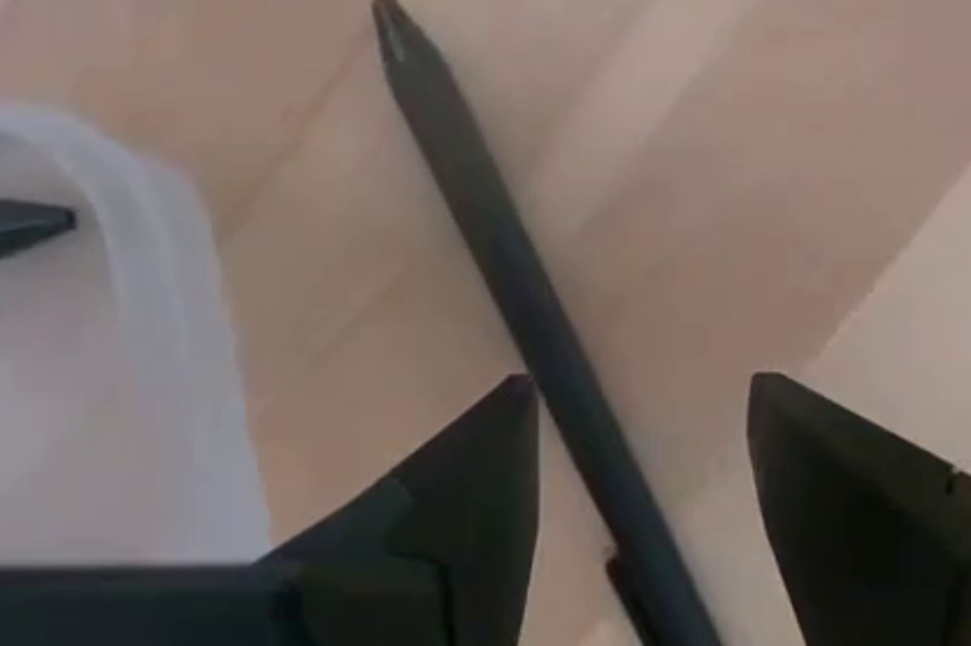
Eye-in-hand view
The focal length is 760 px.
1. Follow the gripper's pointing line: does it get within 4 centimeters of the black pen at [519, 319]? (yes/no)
Yes.
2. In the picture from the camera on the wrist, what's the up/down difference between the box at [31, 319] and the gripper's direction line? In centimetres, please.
1.1 centimeters up.
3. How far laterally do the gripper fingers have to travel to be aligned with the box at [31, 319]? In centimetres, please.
9.3 centimeters to the left.
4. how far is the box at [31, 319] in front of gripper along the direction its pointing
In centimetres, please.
1.1 centimeters.
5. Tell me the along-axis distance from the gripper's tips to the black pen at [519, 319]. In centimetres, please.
2.0 centimeters.
